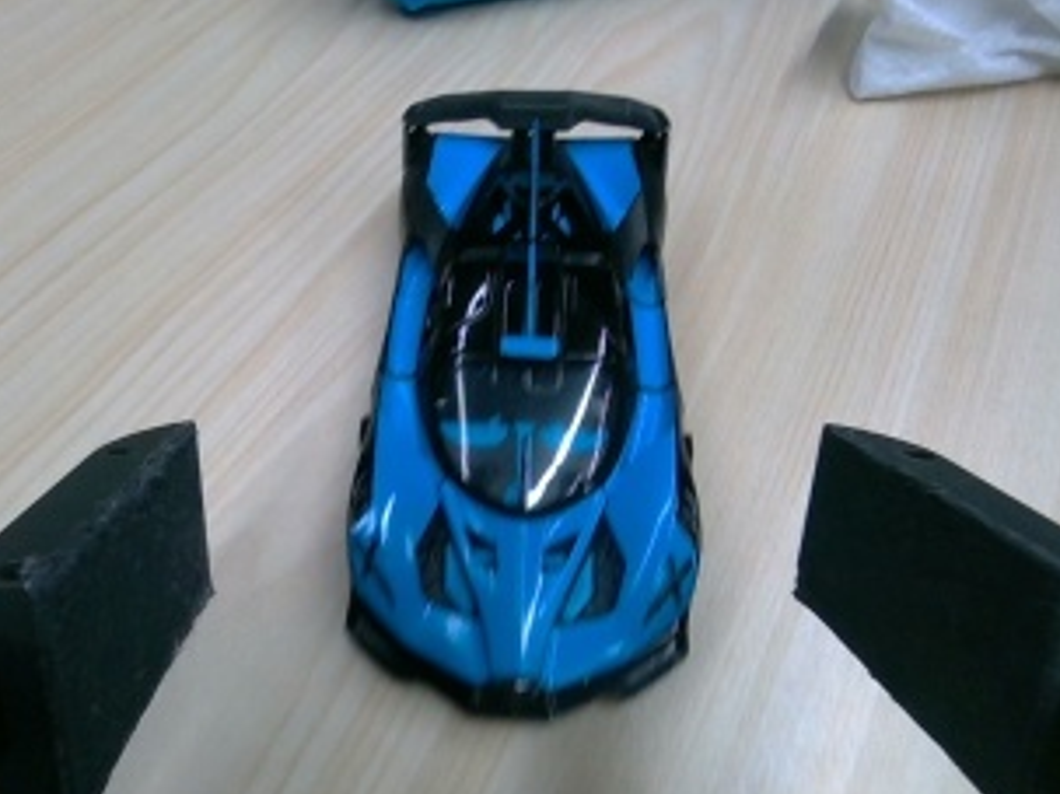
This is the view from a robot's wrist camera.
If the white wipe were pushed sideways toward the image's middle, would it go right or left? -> left
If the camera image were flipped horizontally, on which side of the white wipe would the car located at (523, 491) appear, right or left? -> right
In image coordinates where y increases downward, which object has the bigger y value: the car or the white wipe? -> the car
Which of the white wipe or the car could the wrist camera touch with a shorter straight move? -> the car
